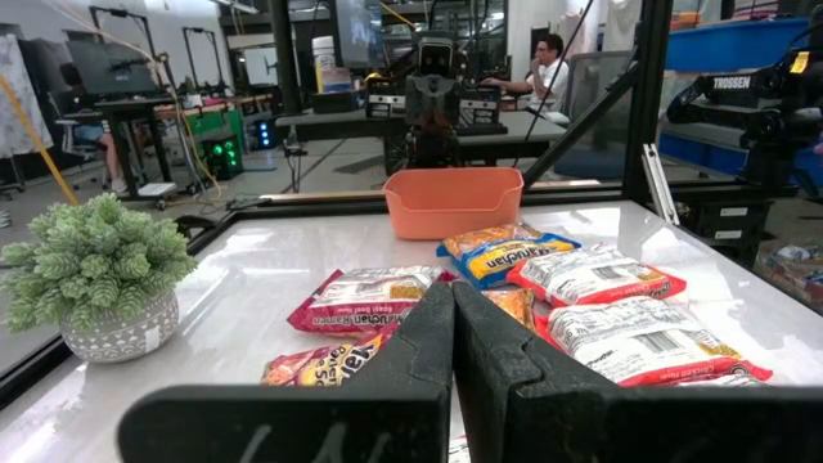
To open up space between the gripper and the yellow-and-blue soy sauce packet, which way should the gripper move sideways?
Left
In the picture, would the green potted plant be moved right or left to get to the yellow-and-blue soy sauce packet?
Right
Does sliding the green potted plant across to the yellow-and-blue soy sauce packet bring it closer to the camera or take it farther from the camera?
Farther
